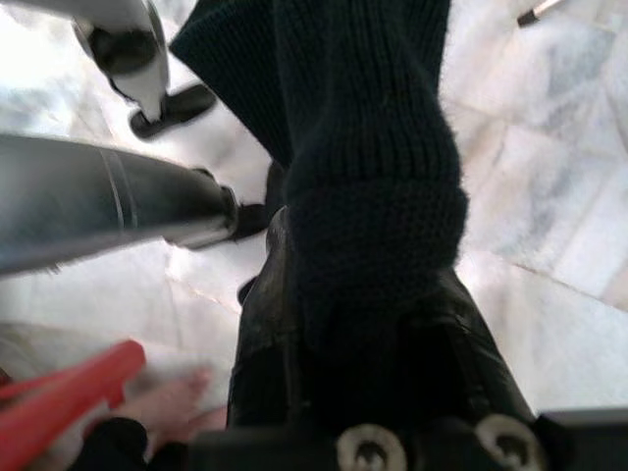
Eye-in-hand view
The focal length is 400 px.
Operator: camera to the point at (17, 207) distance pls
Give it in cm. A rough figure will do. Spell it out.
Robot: twenty-two centimetres
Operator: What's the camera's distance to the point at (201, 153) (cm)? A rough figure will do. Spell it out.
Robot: seventy-nine centimetres
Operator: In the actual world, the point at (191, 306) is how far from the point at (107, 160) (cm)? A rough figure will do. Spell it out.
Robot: fifty-four centimetres
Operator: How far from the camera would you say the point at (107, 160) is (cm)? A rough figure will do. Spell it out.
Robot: twenty-nine centimetres
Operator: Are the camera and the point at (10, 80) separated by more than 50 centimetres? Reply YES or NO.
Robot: YES
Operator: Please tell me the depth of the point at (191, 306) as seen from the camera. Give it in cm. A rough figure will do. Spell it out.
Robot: seventy-eight centimetres
